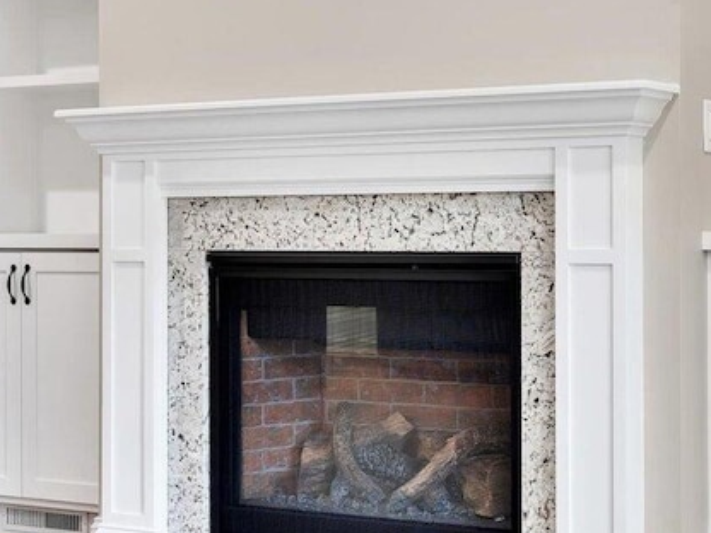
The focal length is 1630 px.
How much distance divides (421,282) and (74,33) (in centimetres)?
188

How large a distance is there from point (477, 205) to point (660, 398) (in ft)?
2.08

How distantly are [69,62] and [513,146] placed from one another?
2.05m

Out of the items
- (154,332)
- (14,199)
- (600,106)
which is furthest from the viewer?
(14,199)

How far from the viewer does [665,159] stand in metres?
3.70

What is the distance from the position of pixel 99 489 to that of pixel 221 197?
93 cm

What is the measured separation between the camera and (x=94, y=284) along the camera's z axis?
4.75 metres

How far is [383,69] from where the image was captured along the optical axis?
4030 mm

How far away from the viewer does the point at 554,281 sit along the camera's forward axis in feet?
12.4

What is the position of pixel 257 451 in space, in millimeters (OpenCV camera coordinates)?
(-261, 492, 4323)

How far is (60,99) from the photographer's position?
17.5ft

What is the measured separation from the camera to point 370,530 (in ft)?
13.5

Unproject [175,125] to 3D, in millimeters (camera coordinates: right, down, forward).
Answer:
(-467, -365, 4239)

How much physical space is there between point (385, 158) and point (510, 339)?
1.77ft

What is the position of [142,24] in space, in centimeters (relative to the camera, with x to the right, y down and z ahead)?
(-57, -65, 442)

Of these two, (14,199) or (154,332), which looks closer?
(154,332)

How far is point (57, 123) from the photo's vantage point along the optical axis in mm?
5388

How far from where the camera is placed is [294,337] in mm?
4249

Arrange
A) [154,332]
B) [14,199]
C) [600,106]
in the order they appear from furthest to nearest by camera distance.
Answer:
[14,199]
[154,332]
[600,106]

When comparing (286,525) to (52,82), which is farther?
(52,82)

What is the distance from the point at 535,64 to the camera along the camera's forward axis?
3825mm

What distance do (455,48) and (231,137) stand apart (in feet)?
2.09

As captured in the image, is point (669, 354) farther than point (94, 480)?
No
